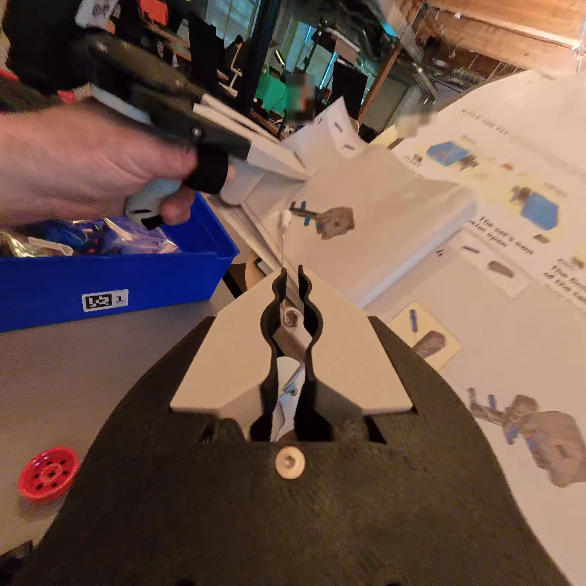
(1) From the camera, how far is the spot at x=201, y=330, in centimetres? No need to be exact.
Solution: around 9 cm
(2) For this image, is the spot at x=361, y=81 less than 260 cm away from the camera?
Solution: yes
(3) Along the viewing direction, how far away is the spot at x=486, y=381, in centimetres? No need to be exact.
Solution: around 15 cm
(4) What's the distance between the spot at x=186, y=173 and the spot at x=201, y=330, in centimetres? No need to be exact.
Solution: around 14 cm
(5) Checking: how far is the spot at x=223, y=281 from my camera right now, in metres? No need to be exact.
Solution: around 0.42 m
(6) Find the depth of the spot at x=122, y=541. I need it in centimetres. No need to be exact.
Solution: around 4 cm
